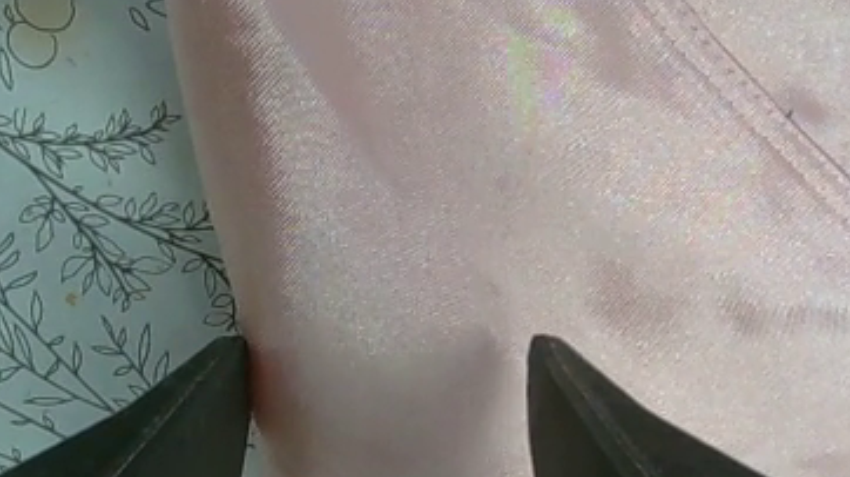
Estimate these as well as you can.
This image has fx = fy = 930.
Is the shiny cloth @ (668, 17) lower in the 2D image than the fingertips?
No
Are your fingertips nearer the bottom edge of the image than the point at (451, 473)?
No
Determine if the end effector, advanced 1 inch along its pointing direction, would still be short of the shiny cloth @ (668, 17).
Yes
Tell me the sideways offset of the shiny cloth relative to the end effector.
Right: 2.0 inches
